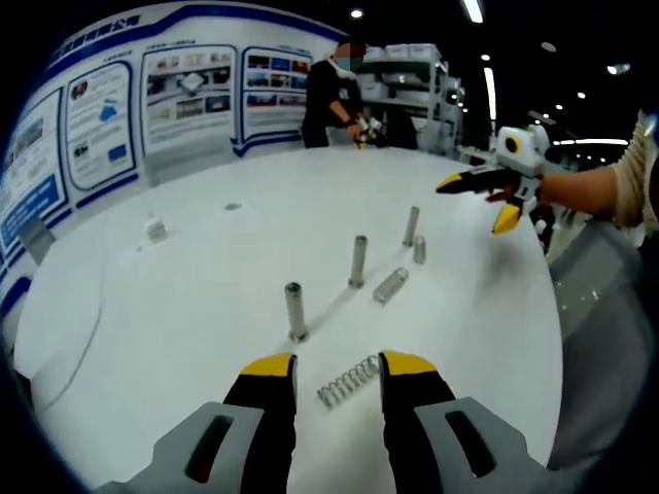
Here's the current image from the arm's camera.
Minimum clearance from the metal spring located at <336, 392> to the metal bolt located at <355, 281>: 0.08 m
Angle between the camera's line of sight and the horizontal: 33°
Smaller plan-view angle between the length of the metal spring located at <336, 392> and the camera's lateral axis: 37°
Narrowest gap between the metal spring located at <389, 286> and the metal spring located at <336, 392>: 0.06 m
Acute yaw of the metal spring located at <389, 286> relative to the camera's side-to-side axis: 45°
